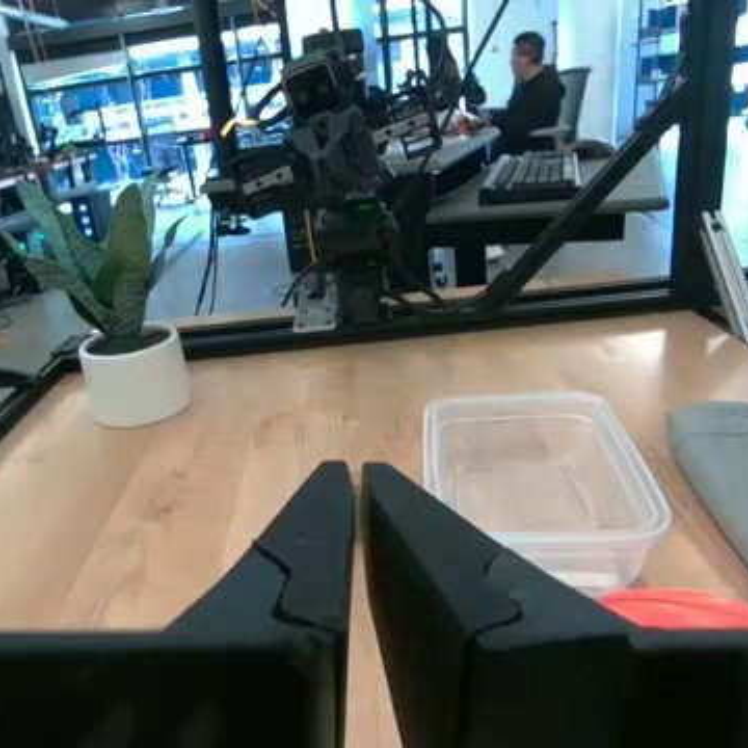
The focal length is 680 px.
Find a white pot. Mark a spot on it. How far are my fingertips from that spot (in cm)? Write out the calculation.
Where the fingertips would meet: pixel (360, 498), depth ≈ 11.0 cm
White pot: pixel (138, 383), depth ≈ 61.8 cm
Ahead = object depth - fingertip depth = 61.8 - 11.0 = 50.8 cm
Right of the fingertips ≈ -15.7 cm
Down from the fingertips ≈ -1.6 cm
Distance = sqrt(ahead^2 + right^2 + down^2) = sqrt(50.8^2 + (-15.7)^2 + (-1.6)^2) = 53.2 cm
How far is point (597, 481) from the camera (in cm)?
42.8
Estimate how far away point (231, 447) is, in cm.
56.9
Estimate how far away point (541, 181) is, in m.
1.031
